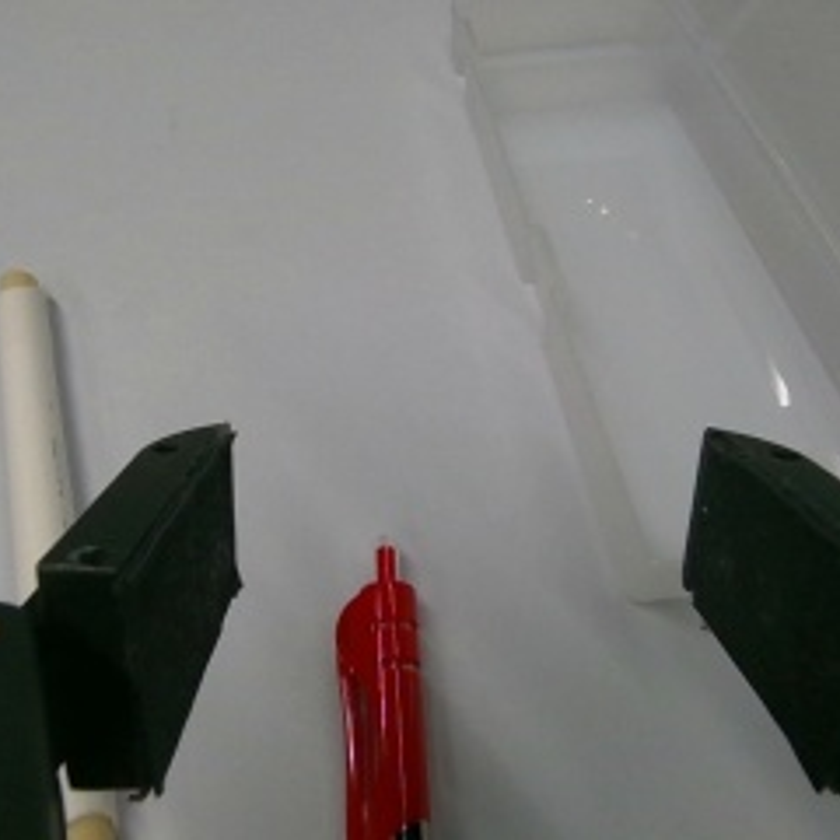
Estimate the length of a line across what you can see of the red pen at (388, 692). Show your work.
Actual size ≈ 1.5 cm
Edges: (342, 695), (422, 690)
Size in the image = sqrt((422 - 342)^2 + (695 - 690)^2) = 80 px
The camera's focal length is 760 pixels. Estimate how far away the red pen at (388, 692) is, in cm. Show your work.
Depth = focal length * actual size / size in the image = 760 * 1.5 / 80 = 14.2 cm
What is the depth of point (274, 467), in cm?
17.7
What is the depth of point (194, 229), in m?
0.23
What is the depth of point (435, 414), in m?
0.18
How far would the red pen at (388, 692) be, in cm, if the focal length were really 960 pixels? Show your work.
Depth = focal length * actual size / size in the image = 960 * 1.5 / 80 = 18.0 cm
